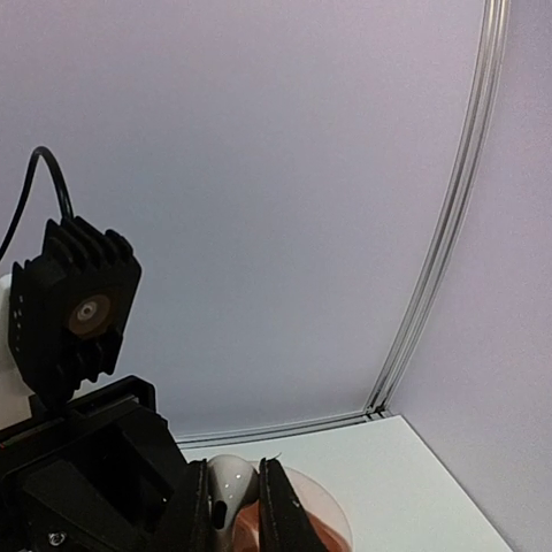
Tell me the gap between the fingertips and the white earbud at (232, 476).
Approximately 0.3 inches.
